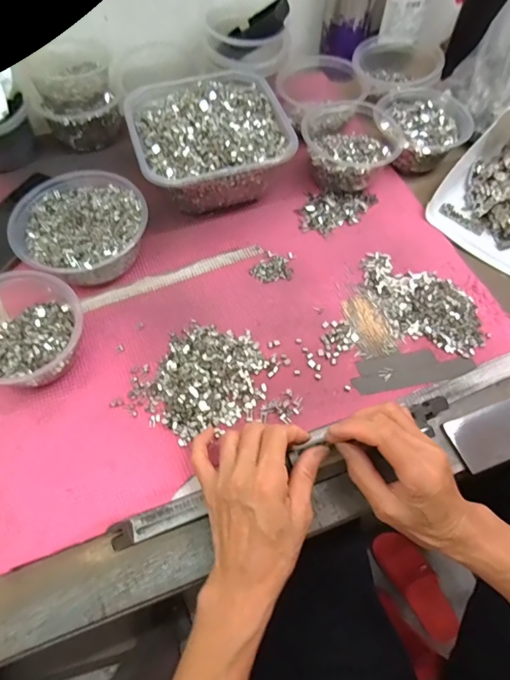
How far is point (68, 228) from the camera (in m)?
0.43
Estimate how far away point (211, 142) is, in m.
0.47
